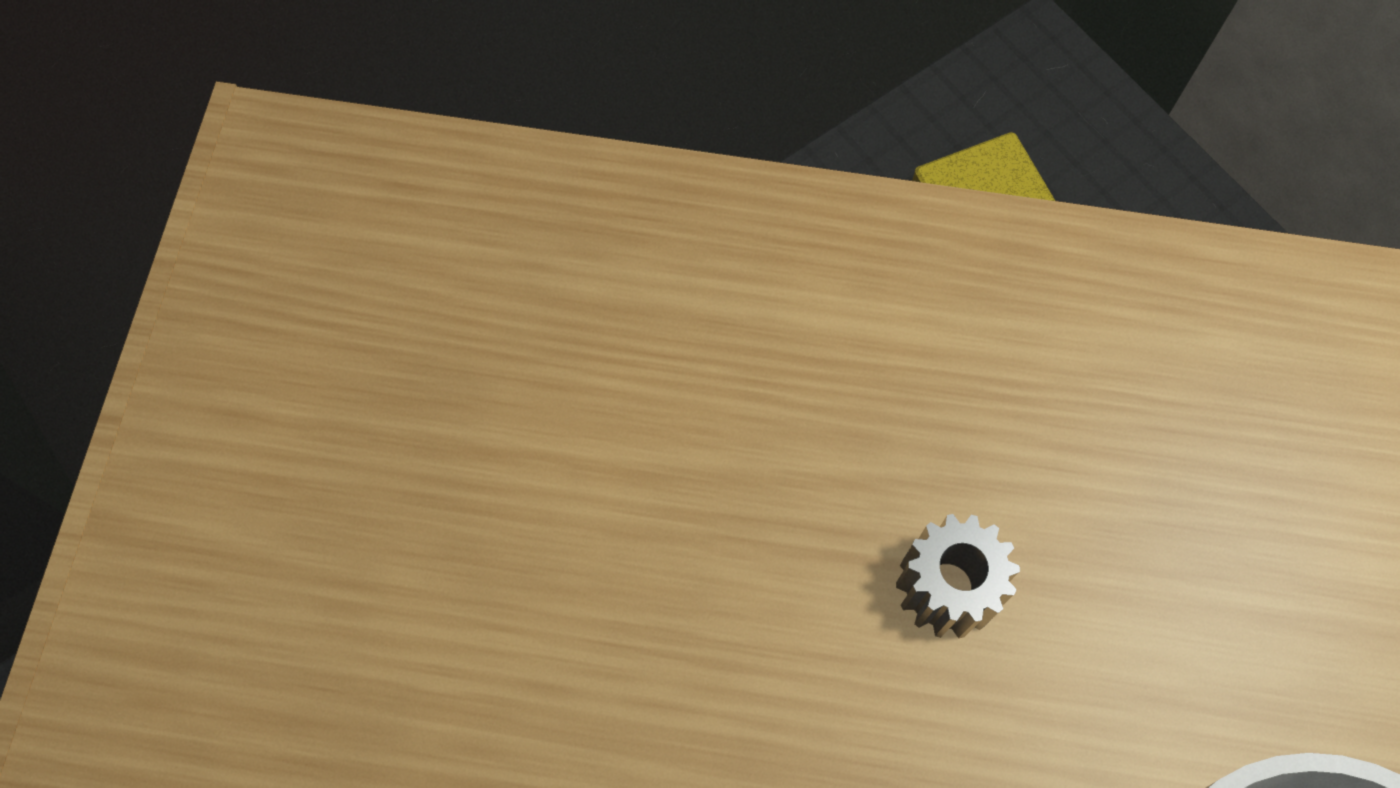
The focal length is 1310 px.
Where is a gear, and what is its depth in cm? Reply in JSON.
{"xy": [966, 556], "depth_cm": 32.9}
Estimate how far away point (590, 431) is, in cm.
35.3
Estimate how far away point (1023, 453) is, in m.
0.351
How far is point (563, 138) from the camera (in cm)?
38.7
